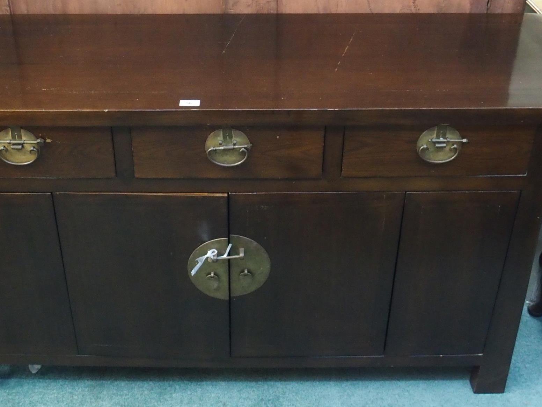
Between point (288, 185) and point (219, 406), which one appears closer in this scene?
point (288, 185)

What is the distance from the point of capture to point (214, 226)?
1241mm

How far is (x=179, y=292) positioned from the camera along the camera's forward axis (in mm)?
1341

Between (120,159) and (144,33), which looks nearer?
(120,159)

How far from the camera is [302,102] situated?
1.10 m

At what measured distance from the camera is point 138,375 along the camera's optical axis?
1.54m

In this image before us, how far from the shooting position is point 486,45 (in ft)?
4.38

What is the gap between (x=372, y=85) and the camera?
3.80 feet

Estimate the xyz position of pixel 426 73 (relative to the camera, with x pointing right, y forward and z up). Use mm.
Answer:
(248, 1206, 208)

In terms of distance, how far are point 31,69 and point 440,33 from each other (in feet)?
2.41

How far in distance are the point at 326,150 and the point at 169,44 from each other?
1.23ft

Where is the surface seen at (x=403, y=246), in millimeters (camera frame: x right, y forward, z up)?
(226, 1286, -73)

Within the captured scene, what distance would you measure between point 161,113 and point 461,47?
568 mm

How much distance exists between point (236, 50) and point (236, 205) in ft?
0.92

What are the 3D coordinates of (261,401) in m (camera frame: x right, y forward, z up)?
(-0.02, 1.48, -0.40)

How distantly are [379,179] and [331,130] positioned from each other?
13 centimetres

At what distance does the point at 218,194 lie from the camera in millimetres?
1203

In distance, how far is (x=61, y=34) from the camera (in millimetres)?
1357

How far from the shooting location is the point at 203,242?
1.26 metres

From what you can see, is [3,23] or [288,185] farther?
[3,23]

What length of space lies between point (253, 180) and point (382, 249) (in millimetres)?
270
